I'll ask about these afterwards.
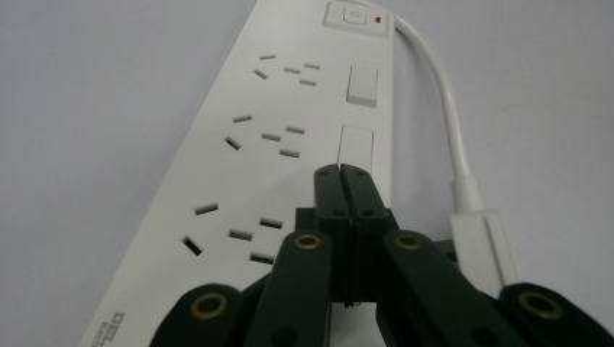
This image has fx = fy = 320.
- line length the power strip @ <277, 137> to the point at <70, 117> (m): 0.11
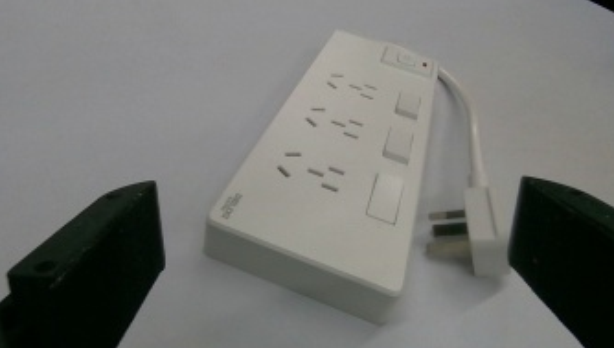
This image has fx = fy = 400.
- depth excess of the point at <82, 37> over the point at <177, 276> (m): 0.12
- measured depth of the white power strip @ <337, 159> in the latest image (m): 0.21
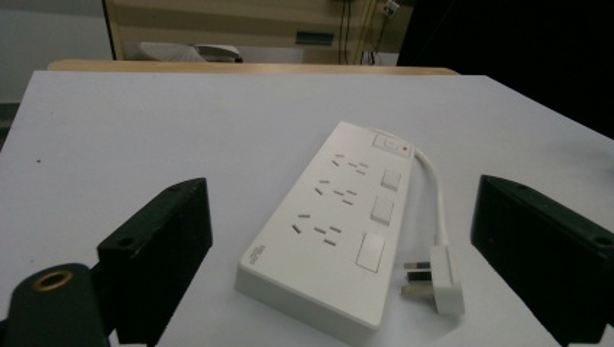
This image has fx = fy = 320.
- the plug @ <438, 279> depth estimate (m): 0.19
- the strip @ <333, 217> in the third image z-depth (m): 0.22
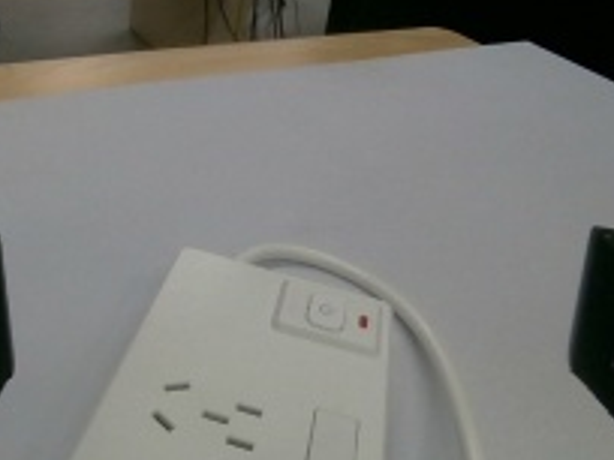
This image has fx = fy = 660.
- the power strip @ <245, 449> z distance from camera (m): 0.19
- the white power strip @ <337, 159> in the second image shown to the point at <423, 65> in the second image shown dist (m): 0.14
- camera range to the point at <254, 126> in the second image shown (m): 0.25
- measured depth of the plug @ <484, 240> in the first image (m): 0.10
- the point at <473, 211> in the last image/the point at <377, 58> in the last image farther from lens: point at <377, 58> in the last image
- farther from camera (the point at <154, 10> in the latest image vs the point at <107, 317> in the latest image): point at <154, 10> in the latest image
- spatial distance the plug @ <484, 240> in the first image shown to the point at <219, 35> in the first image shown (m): 0.19
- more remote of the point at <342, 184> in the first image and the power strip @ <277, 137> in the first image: power strip @ <277, 137> in the first image
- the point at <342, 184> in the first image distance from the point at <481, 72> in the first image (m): 0.17
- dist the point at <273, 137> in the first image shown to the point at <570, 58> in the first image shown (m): 0.24
